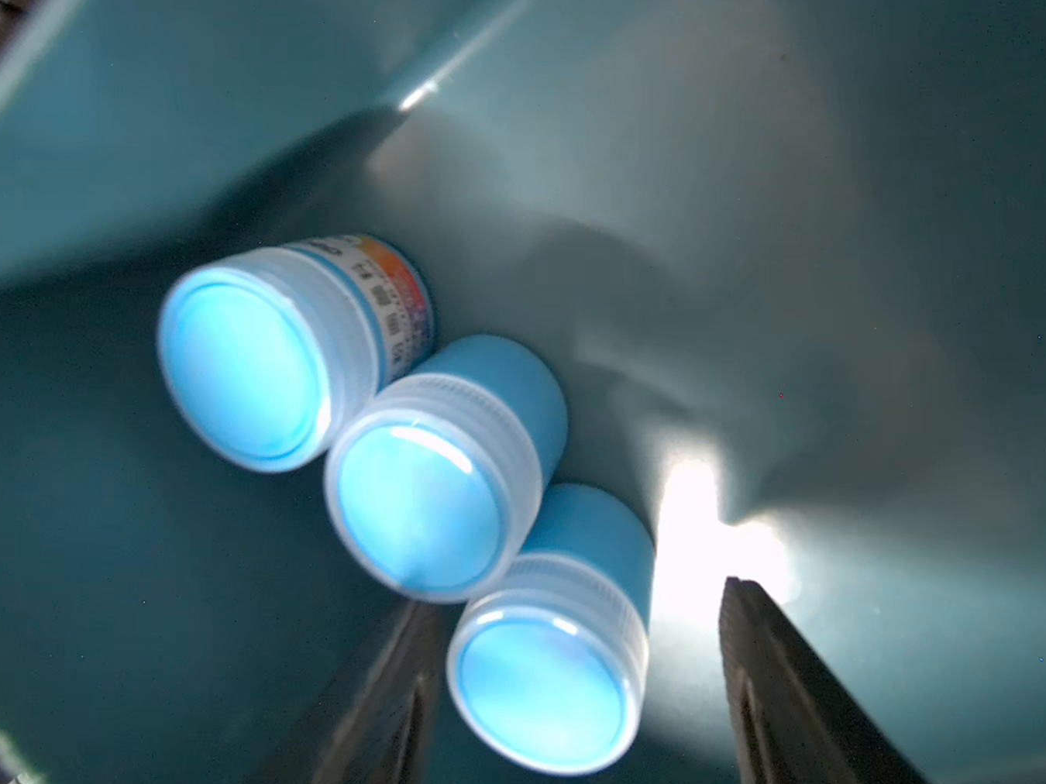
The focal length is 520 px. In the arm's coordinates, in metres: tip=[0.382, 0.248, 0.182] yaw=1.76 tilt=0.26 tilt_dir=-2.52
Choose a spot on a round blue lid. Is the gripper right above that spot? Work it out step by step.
Round blue lid: pixel (549, 692)
Where the gripper would land: (587, 616)
Offset right in the picture ≈ -0.006 m
Offset up in the picture ≈ -0.009 m
Picture right, in the arm's axes = (cos(yaw), sin(yaw)) = (cos(1.76), sin(1.76)) = (-0.188, 0.982)
Picture up, in the arm's axes = (-sin(yaw), cos(yaw)) = (-0.982, -0.188)
Move = offset right · picture right + offset up · picture up = -0.006 · (-0.188, 0.982) + (-0.009) · (-0.982, -0.188) = (0.010, -0.004) m
New position = tip + move = (0.382, 0.248) + (0.010, -0.004) = (0.392, 0.244) m
Length of the move = √(0.010² + (-0.004)²) = 0.011 m
Lined up (within 0.02 m)? 0.011 < 0.02, so yes
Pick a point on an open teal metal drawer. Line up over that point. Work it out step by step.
Open teal metal drawer: pixel (913, 184)
Where the gripper would land: (587, 616)
Offset right in the picture ≈ 0.055 m
Offset up in the picture ≈ 0.072 m
Picture right, in the arm's axes = (cos(yaw), sin(yaw)) = (cos(1.76), sin(1.76)) = (-0.188, 0.982)
Picture up, in the arm's axes = (-sin(yaw), cos(yaw)) = (-0.982, -0.188)
Move = offset right · picture right + offset up · picture up = 0.055 · (-0.188, 0.982) + 0.072 · (-0.982, -0.188) = (-0.081, 0.040) m
New position = tip + move = (0.382, 0.248) + (-0.081, 0.040) = (0.301, 0.288) m
Length of the move = √((-0.081)² + 0.040²) = 0.090 m
Already lined up (within 0.02 m)? 0.090 ≥ 0.02, so no
